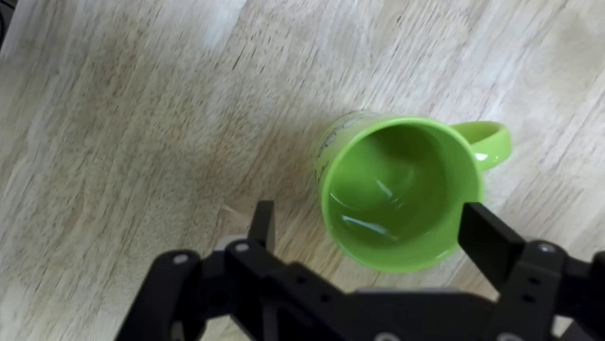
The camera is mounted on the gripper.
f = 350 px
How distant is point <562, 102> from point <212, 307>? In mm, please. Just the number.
291
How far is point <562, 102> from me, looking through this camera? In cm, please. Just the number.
26.6
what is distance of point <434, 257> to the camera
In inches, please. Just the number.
7.4
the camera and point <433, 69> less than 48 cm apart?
yes
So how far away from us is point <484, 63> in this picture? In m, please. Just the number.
0.257
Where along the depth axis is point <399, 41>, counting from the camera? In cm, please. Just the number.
25.2
